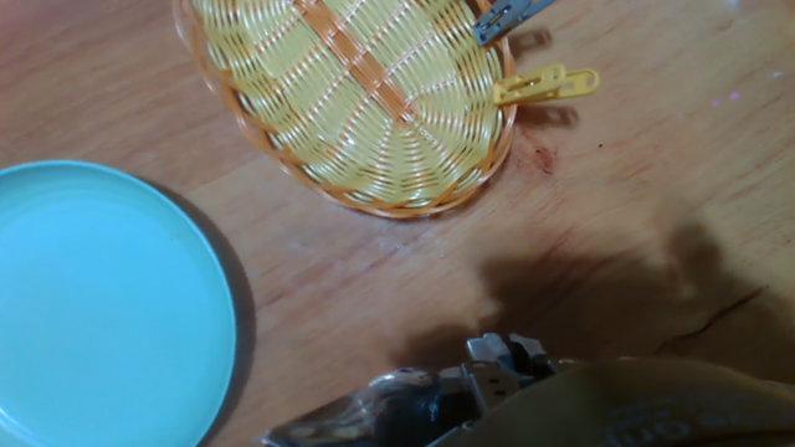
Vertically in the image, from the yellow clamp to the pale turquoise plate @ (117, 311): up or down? down
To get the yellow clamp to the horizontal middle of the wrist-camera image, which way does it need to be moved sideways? left
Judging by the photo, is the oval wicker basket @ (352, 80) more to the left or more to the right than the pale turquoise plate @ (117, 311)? right
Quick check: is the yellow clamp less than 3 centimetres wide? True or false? True
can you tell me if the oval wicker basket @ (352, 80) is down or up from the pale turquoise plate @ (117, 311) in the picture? up
